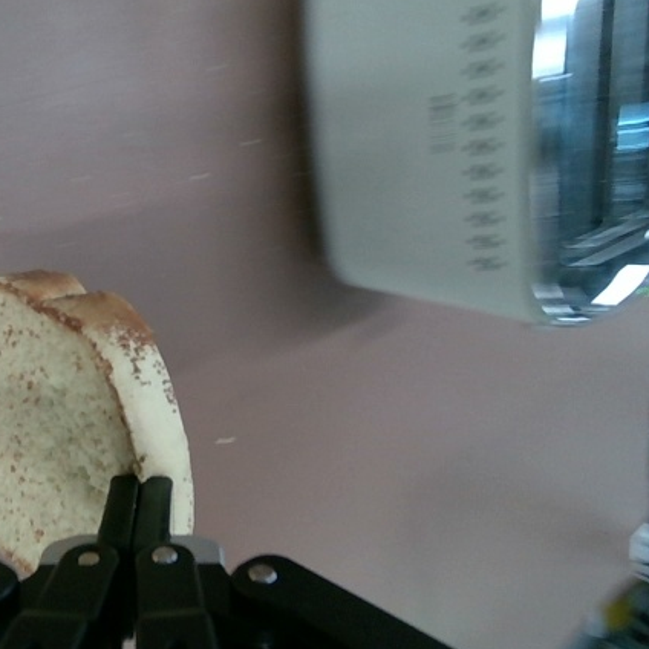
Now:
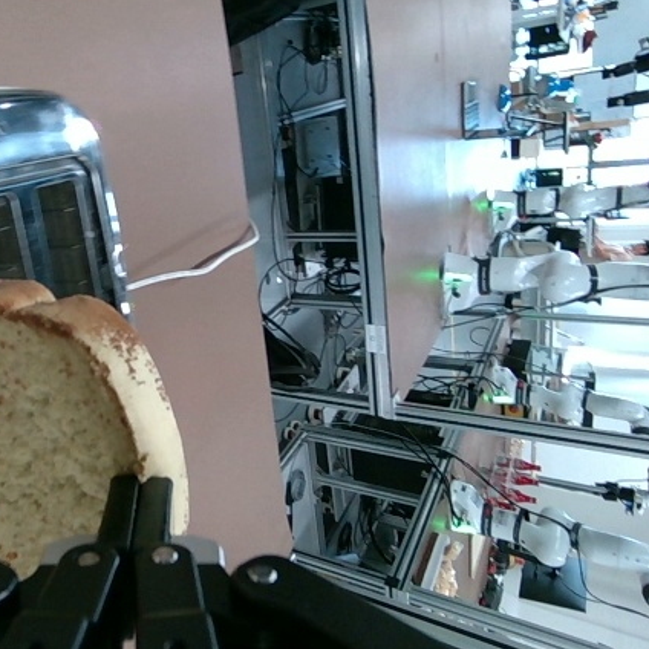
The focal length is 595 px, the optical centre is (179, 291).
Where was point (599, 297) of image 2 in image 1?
out of view
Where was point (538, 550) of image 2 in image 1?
out of view
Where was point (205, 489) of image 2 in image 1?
[578, 412]
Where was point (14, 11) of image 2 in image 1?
out of view
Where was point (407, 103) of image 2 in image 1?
out of view
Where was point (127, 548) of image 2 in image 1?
on the gripper
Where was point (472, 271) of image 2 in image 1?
out of view
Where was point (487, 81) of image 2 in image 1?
out of view
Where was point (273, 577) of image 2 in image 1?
on the gripper
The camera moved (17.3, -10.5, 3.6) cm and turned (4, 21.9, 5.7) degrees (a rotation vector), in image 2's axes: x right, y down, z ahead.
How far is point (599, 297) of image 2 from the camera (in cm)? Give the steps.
In image 1: out of view, so can't triangulate
Depth by eye ≈ 177.8 cm
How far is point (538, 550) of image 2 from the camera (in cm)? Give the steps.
In image 1: out of view, so can't triangulate
Depth by eye ≈ 218.0 cm
